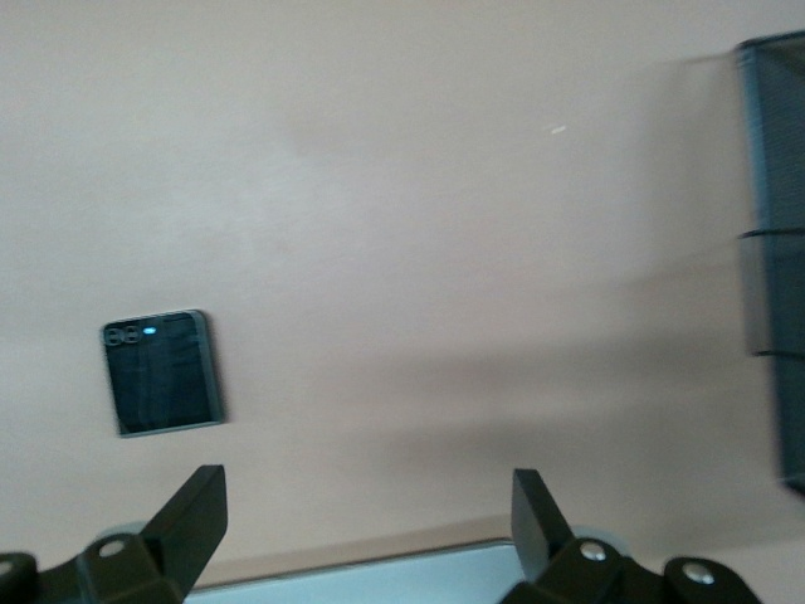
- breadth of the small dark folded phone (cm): 8
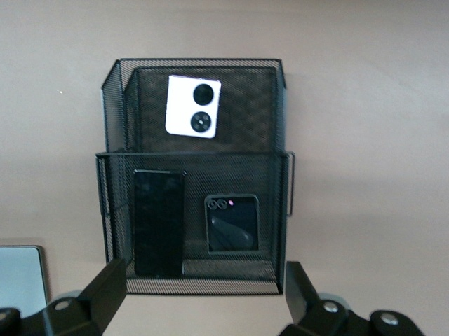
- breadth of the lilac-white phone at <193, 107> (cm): 8
